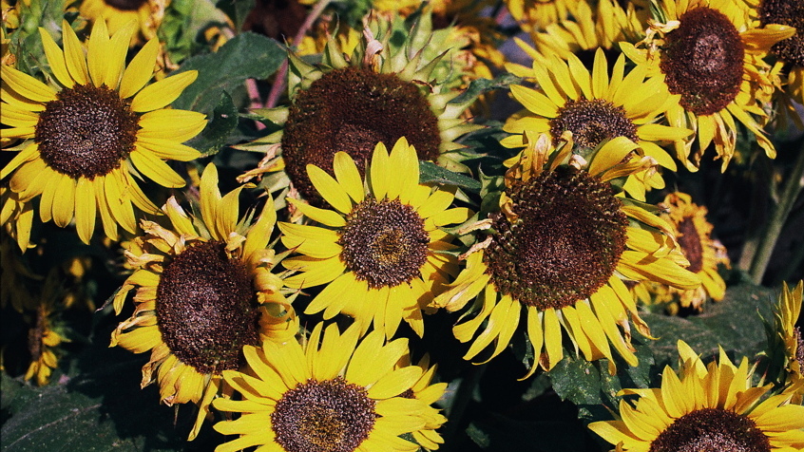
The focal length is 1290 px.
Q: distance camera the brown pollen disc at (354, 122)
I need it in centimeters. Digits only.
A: 84.1
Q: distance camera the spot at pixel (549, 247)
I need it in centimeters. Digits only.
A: 75.0
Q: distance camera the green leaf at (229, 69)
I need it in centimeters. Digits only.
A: 94.2
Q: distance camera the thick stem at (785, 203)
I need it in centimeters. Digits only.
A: 107.6
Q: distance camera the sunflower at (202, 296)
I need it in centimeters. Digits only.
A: 77.2
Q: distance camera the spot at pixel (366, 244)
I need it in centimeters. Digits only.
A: 77.4
